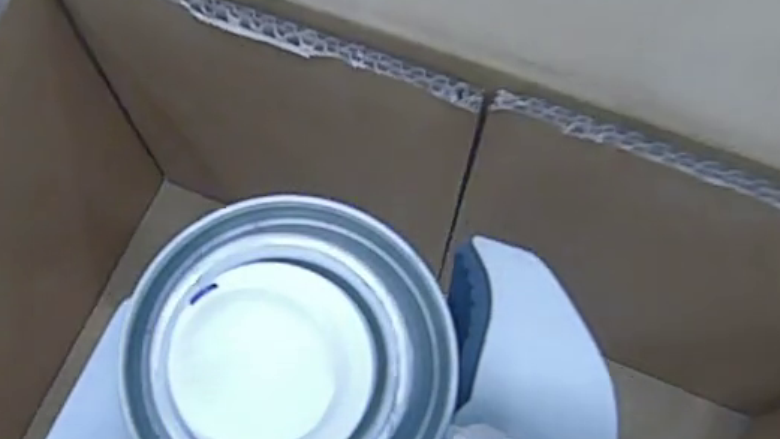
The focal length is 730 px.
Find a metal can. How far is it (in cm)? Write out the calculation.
Location: (289, 364)
Endpoints: (125, 344), (455, 390)
Size in pixels = sqrt((455 - 125)^2 + (390 - 344)^2) = 333 px
Real size ≈ 4.3 cm
Depth = focal length * real size / size in pixels = 730 * 4.3 / 333 = 9.4 cm
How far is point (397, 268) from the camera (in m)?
0.095
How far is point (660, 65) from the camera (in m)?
0.170
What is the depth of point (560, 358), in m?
0.098
